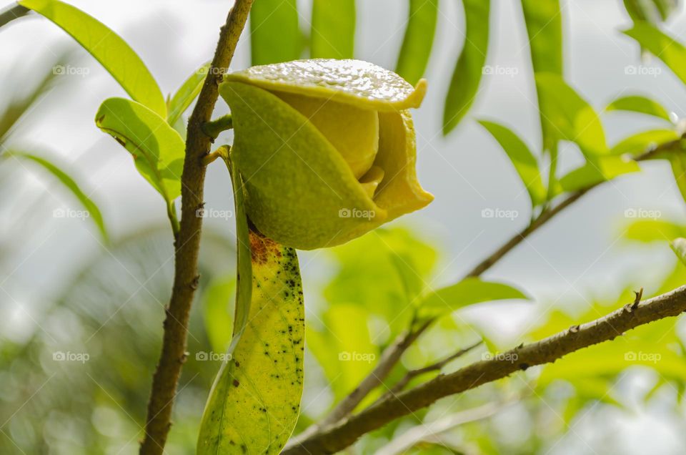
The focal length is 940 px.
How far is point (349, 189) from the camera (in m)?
0.131
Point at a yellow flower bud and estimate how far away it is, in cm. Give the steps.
Pixel: (324, 149)
Edge pixels: (222, 83), (421, 207)
Apparent size = √((421 − 222)² + (207 − 83)²) = 234 px
Real size ≈ 3.3 cm
Distance from the camera = focal length × real size ÷ apparent size = 940 × 3.3 ÷ 234 = 13.3 cm
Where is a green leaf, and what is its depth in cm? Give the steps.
Pixel: (466, 296)
Edge pixels: (417, 305), (520, 290)
Apparent size = √((520 − 417)² + (305 − 290)²) = 104 px
Real size ≈ 2.3 cm
Distance from the camera = focal length × real size ÷ apparent size = 940 × 2.3 ÷ 104 = 20.8 cm
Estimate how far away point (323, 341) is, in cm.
28.0
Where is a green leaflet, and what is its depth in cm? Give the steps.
Pixel: (146, 144)
Edge pixels: (109, 98), (179, 194)
Apparent size = √((179 − 109)² + (194 − 98)²) = 119 px
Real size ≈ 2.0 cm
Distance from the camera = focal length × real size ÷ apparent size = 940 × 2.0 ÷ 119 = 15.8 cm
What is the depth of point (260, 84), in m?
0.130
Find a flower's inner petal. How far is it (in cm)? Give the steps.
Pixel: (341, 128)
Edge pixels: (275, 91), (376, 154)
Apparent size = √((376 − 275)² + (154 − 91)²) = 119 px
Real size ≈ 1.7 cm
Distance from the camera = focal length × real size ÷ apparent size = 940 × 1.7 ÷ 119 = 13.4 cm
